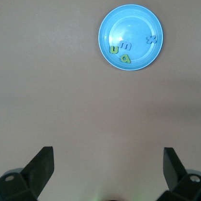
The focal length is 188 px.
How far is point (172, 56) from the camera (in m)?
0.60
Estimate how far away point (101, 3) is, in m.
0.59
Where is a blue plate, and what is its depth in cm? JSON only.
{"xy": [130, 20], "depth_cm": 58.3}
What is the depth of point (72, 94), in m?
0.64
